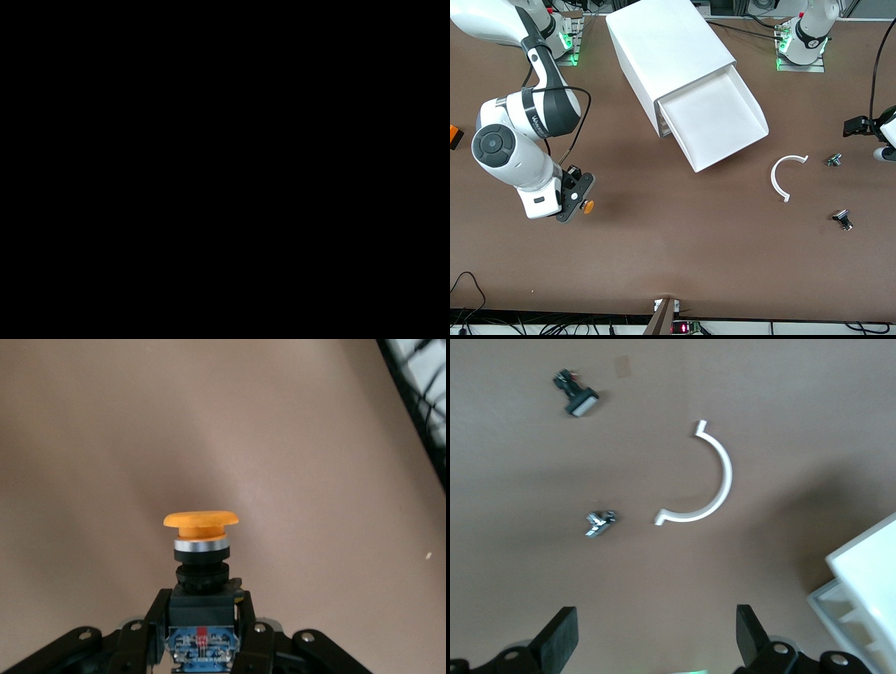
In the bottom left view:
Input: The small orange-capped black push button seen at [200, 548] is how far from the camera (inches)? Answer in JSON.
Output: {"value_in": 5.3}
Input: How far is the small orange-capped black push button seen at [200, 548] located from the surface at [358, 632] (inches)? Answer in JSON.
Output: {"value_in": 14.9}
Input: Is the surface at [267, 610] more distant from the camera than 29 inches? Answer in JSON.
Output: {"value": false}
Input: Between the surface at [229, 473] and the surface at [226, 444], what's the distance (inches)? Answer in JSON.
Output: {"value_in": 1.6}
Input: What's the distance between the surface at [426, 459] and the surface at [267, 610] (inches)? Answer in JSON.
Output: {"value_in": 12.2}
